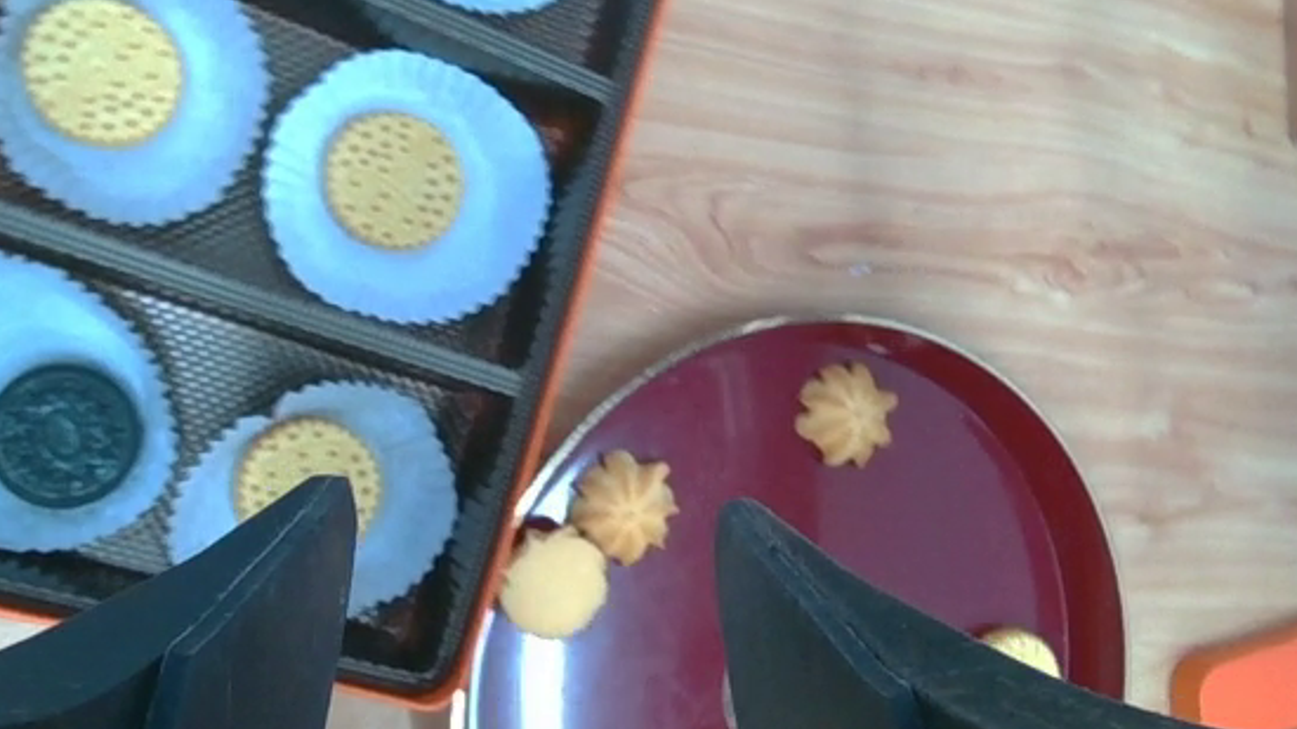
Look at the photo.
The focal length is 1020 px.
Operator: Can you confirm whether the orange cookie at <845, 406> is narrower than 7.8 centimeters?
Robot: yes
Operator: Compared with 2 centimeters, is the round black cookie at <62, 430> narrower?
Robot: no
Operator: The round black cookie at <62, 430> is the target. Which way does the orange cookie at <845, 406> have to move in the image to reach it, right or left?
Robot: left
Operator: So in this shot, is the golden cookie at <102, 60> right or left of the orange cookie at <845, 406>?
Robot: left
Operator: Toward the golden cookie at <102, 60>, does the round black cookie at <62, 430> need to move up or down in the image?
Robot: up
Operator: On screen, must the golden cookie at <102, 60> move down or up to reach the orange cookie at <845, 406>?
Robot: down
